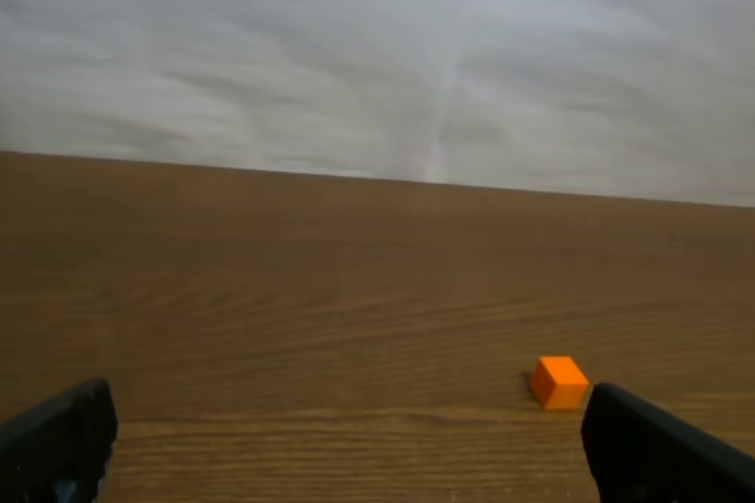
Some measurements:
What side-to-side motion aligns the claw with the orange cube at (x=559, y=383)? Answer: right 137 millimetres
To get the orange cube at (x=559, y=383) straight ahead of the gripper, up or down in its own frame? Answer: down
